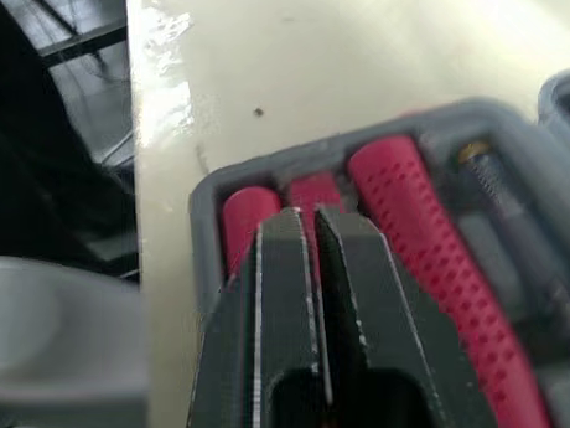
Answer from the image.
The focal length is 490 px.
Compare the depth of the surface at (535, 178) and the surface at (420, 67). Which is farther? -> The surface at (420, 67)
Compare the depth of the surface at (195, 220) and the surface at (268, 230). Which is farther? -> The surface at (195, 220)
Compare the depth of the surface at (420, 15) and the surface at (300, 303). Which is farther? -> The surface at (420, 15)
